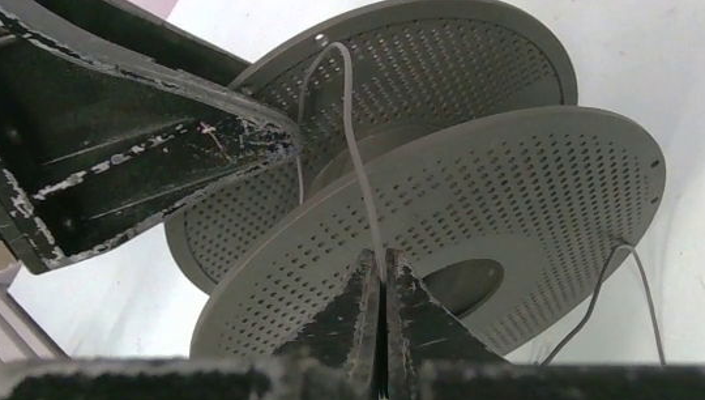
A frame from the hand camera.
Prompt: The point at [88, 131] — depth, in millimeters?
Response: 160

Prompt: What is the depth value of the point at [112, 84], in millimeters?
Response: 156

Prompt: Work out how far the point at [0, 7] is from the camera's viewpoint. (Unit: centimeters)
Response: 12.9

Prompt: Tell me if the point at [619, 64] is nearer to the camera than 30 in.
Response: Yes.

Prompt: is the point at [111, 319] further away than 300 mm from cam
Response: Yes.

